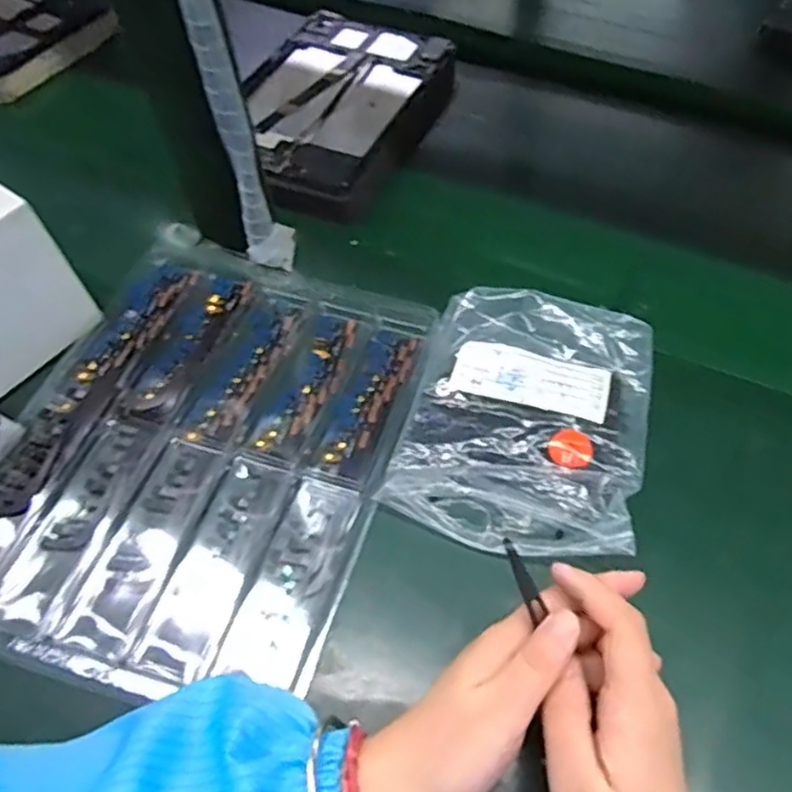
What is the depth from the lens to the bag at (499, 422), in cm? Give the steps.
Opposite edges: (394, 448), (646, 446)
Real span across the line of sight ≈ 15.5 cm
Span in the image = sqrt((646 - 394)^2 + (448 - 446)^2) = 252 px
Focal length ≈ 660 px
Depth = focal length * real span / span in the image = 660 * 15.5 / 252 = 40.6 cm
